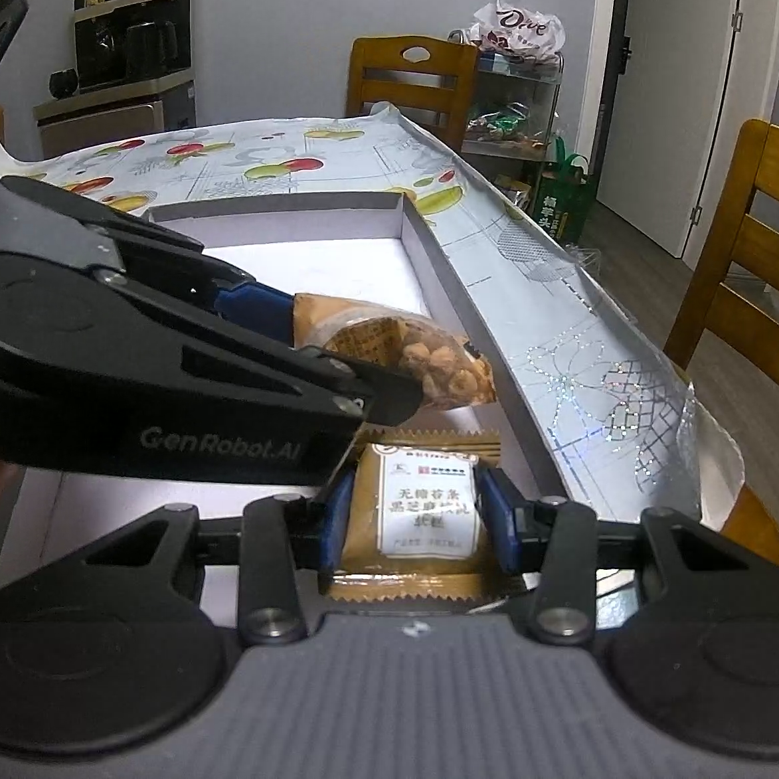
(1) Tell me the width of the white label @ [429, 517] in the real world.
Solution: roughly 2.7 centimetres
